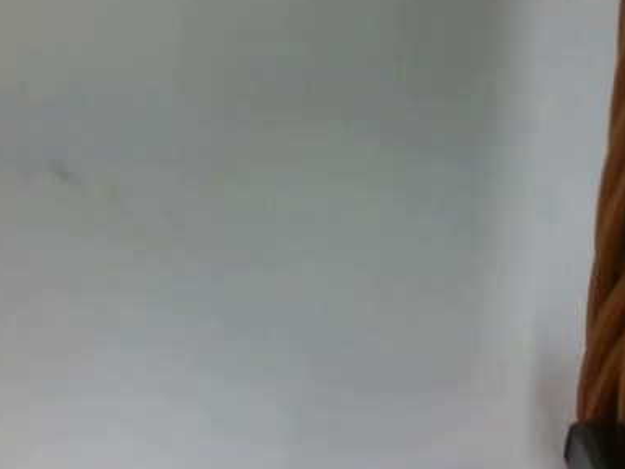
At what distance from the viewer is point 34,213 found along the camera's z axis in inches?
10.86

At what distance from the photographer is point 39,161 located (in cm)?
27.4

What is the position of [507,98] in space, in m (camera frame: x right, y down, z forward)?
(0.067, -0.047, 0.345)

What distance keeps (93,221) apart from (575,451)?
19.4cm

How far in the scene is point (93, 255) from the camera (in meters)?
0.286

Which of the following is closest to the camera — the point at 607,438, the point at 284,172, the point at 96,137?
the point at 607,438

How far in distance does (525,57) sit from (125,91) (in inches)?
5.64

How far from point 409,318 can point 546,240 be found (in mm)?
62

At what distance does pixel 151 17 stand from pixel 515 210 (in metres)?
0.148

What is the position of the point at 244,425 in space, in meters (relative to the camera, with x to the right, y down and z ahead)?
(-0.022, 0.061, 0.318)

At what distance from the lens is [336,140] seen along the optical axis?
0.317 metres

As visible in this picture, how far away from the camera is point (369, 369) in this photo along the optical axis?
0.336 metres

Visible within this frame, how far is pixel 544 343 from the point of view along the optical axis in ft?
1.214

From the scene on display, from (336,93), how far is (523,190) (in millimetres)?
83

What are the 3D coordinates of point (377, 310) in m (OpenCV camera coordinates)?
(0.022, 0.026, 0.334)

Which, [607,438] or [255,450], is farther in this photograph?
[255,450]

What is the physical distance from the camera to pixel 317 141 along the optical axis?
1.029 ft

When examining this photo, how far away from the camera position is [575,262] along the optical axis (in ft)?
1.217

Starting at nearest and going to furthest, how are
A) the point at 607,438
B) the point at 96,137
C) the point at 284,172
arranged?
the point at 607,438 → the point at 96,137 → the point at 284,172

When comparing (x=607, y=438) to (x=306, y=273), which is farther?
(x=306, y=273)

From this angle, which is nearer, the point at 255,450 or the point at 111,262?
the point at 111,262

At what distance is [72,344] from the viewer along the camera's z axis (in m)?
0.287
